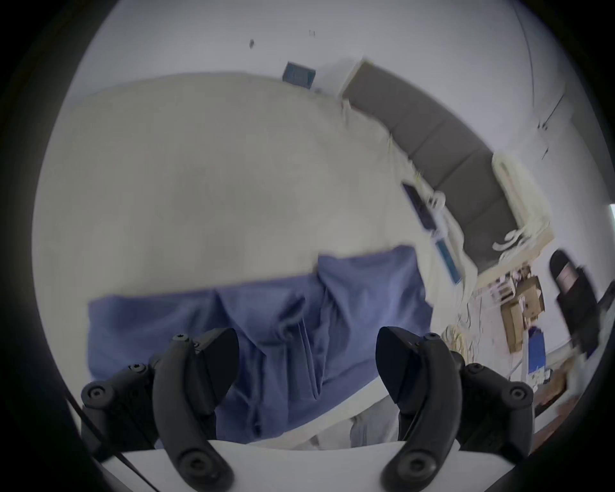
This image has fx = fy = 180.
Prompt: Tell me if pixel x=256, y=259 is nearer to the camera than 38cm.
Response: yes

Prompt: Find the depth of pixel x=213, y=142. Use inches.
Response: 9.8in

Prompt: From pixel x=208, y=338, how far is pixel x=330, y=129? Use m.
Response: 0.550m

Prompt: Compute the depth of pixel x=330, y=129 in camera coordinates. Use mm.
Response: 451mm

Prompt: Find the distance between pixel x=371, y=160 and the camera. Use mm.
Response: 450mm

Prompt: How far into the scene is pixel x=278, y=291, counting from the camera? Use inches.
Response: 7.2in

